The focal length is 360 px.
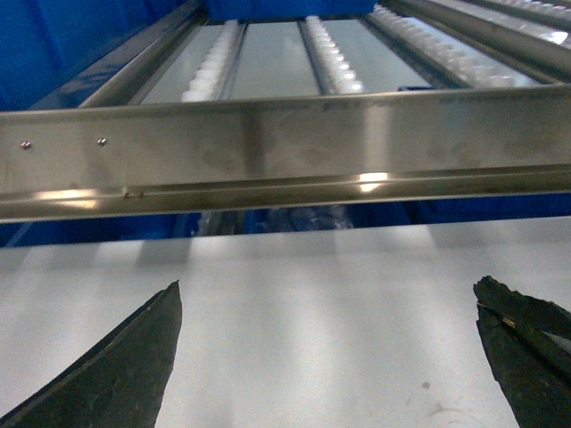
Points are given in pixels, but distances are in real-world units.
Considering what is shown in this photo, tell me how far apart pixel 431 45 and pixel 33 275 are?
56.6 centimetres

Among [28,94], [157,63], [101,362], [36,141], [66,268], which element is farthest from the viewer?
[157,63]

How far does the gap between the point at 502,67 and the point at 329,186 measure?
29.7 centimetres

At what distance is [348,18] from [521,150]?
56.0 cm

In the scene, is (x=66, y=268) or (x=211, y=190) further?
(x=66, y=268)

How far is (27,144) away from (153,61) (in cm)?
23.0

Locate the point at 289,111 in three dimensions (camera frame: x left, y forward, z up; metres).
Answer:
(0.003, 0.255, 0.079)

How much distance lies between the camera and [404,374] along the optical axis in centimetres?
29.2

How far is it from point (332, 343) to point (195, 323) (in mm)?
125

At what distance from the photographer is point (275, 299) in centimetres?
34.5

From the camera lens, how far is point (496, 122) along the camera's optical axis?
10.62 inches

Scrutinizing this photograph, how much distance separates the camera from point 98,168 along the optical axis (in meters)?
0.277

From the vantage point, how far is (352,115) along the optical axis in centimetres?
26.0

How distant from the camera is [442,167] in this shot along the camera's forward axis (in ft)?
0.970

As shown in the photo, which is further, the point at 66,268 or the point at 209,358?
the point at 66,268

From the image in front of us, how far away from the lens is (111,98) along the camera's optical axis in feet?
1.010

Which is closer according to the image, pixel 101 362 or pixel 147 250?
pixel 101 362

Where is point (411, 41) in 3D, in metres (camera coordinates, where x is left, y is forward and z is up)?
(-0.179, 0.540, 0.274)

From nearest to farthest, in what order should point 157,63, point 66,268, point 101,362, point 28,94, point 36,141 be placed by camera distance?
point 101,362
point 36,141
point 28,94
point 66,268
point 157,63

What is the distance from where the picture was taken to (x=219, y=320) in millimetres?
330

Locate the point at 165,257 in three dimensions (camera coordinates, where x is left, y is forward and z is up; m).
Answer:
(0.137, 0.385, -0.038)

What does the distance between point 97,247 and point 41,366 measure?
0.436 ft

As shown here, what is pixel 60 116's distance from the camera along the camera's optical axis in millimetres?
248
